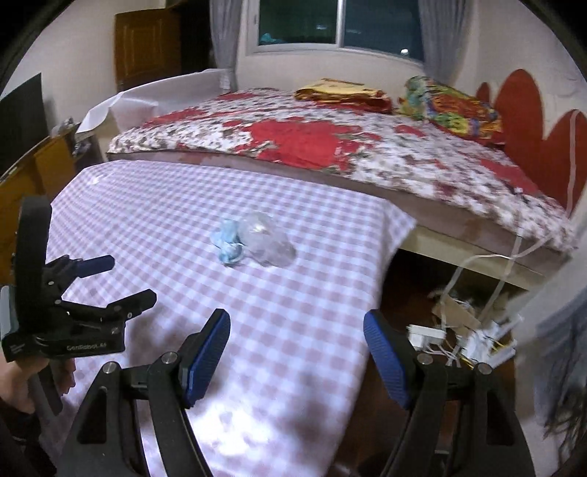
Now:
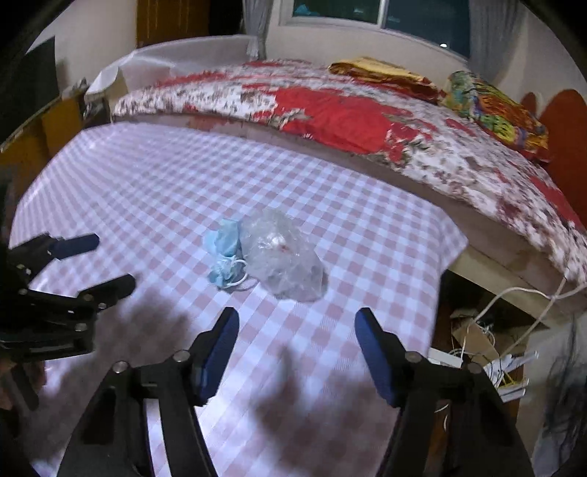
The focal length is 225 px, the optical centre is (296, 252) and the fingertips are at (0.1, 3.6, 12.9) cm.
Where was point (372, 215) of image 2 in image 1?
[328, 211]
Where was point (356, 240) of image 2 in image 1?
[316, 228]
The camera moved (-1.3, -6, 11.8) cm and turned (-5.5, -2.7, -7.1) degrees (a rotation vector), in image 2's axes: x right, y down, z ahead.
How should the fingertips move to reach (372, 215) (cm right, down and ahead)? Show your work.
Match in image 1: (328, 211)
Lens distortion: too large to triangulate
Estimated depth: about 29.6 cm
Right of the camera: about 10.5 cm
Down from the camera: about -5.0 cm
Offset = (right, down, depth) - fingertips = (10.5, -5.0, 29.6) - (0.1, 3.6, 12.9) = (10.4, -8.6, 16.7) cm
Is that point where the fingertips would close? no
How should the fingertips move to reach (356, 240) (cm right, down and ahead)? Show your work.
Match in image 1: (316, 228)
Lens distortion: small
Without the rotation = (316, 228) rotated by (5.5, 2.7, 7.1) degrees = (331, 209)
Parallax in y = 209 - 240 = -31 px
Pixels from centre = 209 - 252 = -43 px
Depth = (focal length * move down - pixels from centre * move ahead) / parallax = (225 * (-6) - (-43) * 11.8) / (-31) = (-1350 - (-507.4)) / (-31) = -842.6 / (-31) = 27.2 cm
Right of the camera: about 7.4 cm
Down from the camera: about -1.5 cm
Offset = (right, down, depth) - fingertips = (7.4, -1.5, 27.2) - (0.1, 3.6, 12.9) = (7.3, -5.1, 14.3) cm
Is that point where the fingertips would close? no
